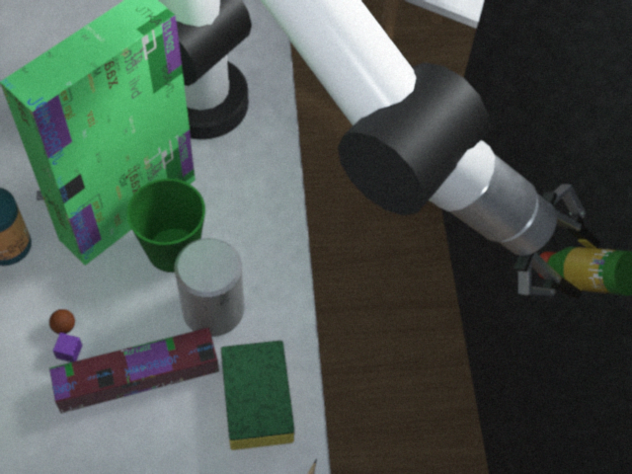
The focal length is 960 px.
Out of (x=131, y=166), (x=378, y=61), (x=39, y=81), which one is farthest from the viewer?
(x=131, y=166)

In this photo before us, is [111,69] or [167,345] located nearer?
[111,69]

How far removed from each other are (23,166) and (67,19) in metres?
0.26

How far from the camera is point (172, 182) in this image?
1.13m

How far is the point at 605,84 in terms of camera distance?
1.14 meters

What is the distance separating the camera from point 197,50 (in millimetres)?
1129

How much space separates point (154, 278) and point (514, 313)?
66.9 cm

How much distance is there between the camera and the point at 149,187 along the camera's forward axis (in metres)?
1.13

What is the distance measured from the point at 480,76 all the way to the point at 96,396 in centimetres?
96.6

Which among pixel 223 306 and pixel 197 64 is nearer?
pixel 223 306

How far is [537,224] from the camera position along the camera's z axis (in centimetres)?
91.2

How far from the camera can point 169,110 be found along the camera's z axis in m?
1.09

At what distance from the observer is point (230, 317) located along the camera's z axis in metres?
1.10

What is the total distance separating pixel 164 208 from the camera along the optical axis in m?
1.17

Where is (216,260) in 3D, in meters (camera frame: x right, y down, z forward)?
(-0.109, 0.026, 1.055)

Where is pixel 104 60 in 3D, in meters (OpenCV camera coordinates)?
(-0.209, -0.174, 0.945)

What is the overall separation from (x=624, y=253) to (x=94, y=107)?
553mm
